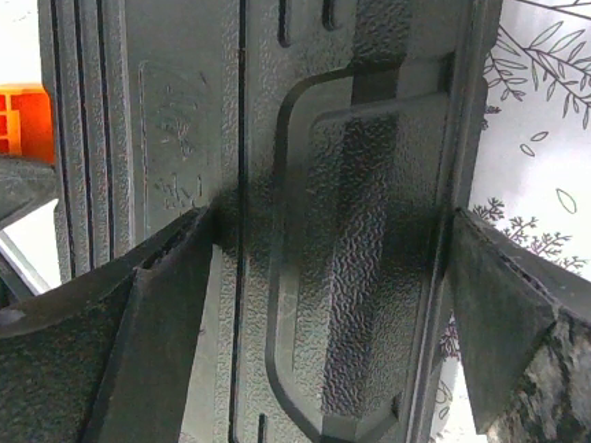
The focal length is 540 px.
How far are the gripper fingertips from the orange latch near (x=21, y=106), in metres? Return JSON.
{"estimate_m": 0.130}
